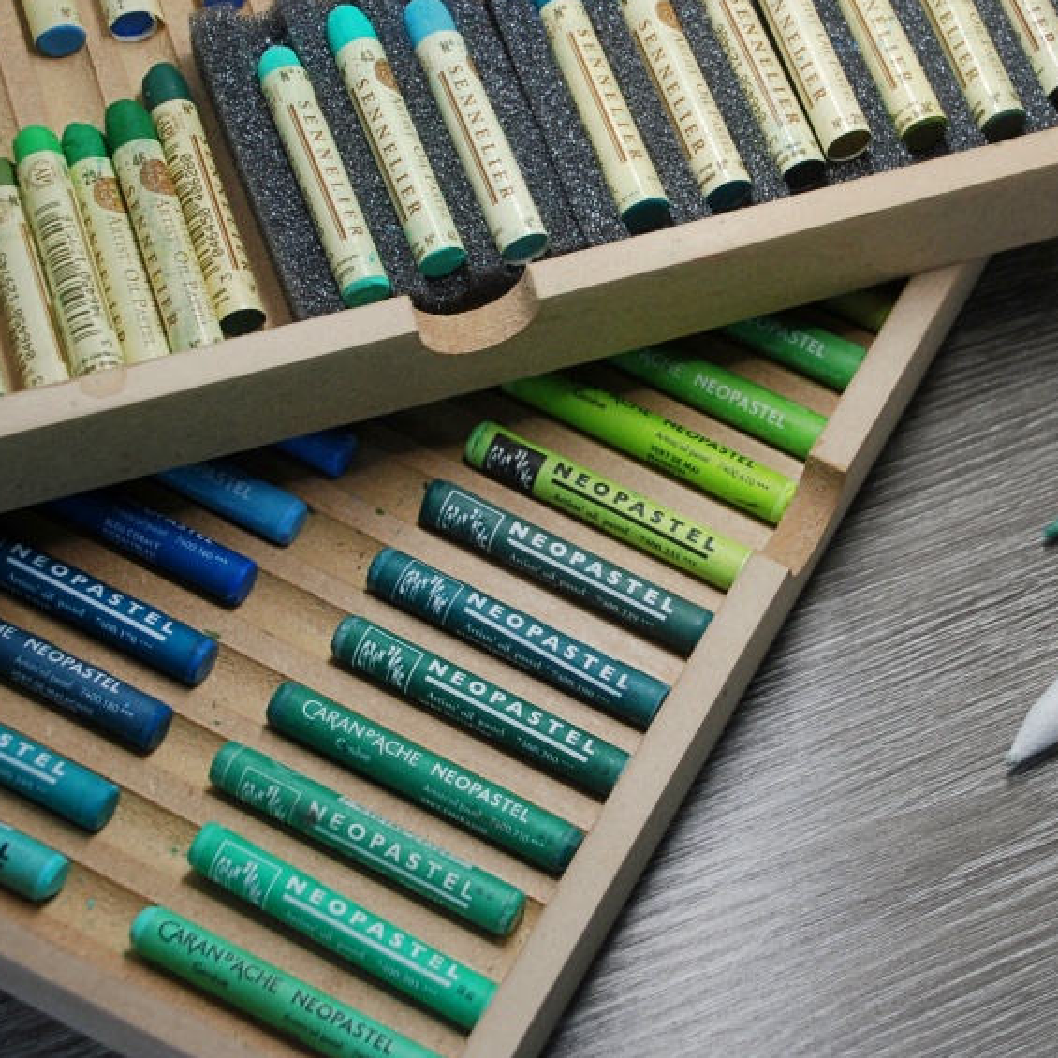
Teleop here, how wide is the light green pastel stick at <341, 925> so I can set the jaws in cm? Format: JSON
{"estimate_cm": 1.1}
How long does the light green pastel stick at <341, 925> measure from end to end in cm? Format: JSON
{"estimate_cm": 6.5}
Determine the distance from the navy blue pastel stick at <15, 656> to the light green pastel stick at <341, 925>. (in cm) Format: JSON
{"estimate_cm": 8.7}
